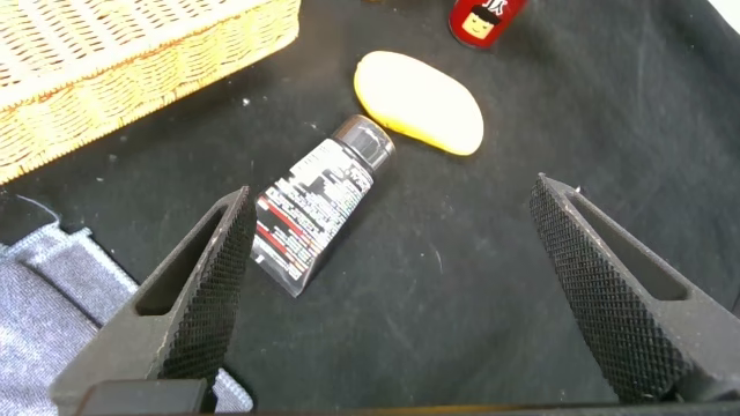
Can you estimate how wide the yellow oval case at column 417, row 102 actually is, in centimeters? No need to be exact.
6 centimeters.
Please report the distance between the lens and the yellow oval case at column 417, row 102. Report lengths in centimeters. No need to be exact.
30 centimeters.
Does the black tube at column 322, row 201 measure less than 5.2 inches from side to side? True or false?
True.
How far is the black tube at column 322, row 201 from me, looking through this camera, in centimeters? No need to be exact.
26 centimeters.
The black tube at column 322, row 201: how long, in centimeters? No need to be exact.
13 centimeters.
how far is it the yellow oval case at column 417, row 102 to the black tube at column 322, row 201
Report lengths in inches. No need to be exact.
5 inches.
